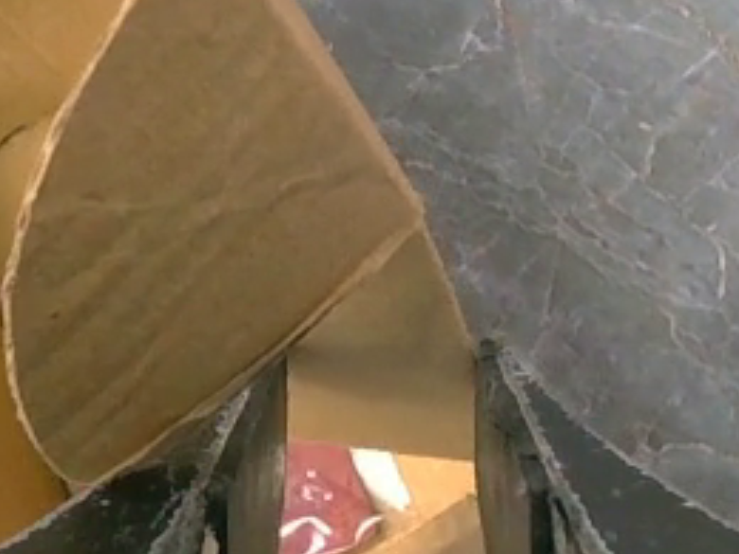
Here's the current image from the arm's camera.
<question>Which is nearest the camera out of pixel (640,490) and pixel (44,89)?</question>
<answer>pixel (640,490)</answer>
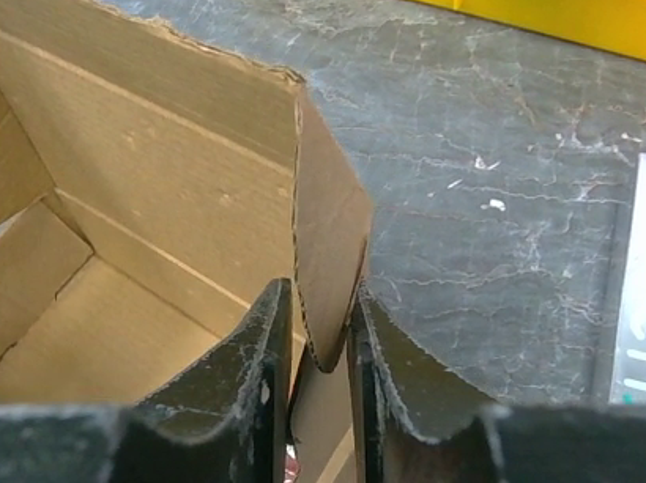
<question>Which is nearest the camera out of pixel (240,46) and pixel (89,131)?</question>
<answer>pixel (89,131)</answer>
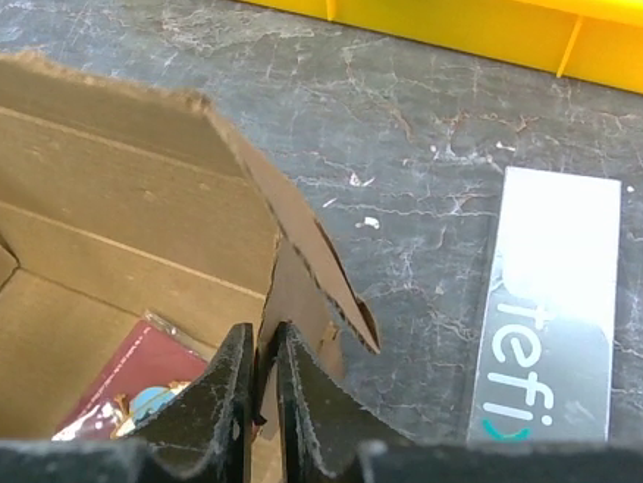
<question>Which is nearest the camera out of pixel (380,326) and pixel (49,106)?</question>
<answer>pixel (49,106)</answer>
